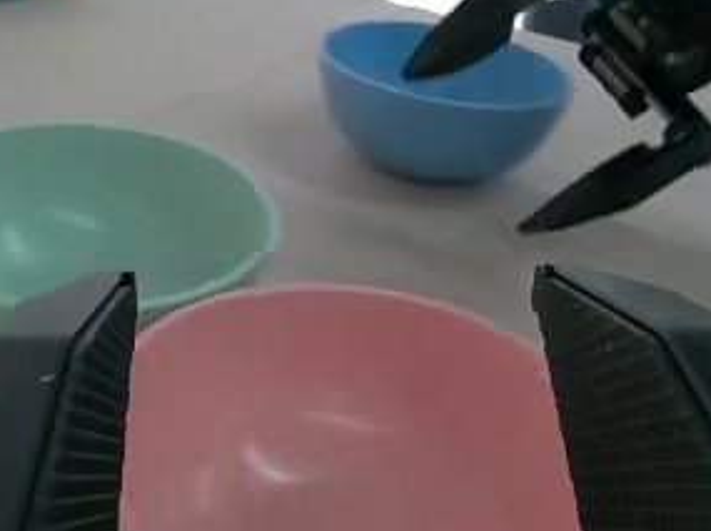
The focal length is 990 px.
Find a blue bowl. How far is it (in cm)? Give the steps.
Position in the image: (457, 110)
Edges: (321, 79), (550, 131)
Span in the image = √((550 − 321)² + (131 − 79)²) = 235 px
Real span ≈ 11.5 cm
Distance from the camera = focal length × real span / span in the image = 990 × 11.5 / 235 = 48.4 cm
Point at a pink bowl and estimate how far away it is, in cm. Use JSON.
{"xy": [350, 529], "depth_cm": 27.8}
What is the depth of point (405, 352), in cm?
29.9
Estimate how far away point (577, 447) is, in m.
0.093
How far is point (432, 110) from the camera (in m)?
0.469
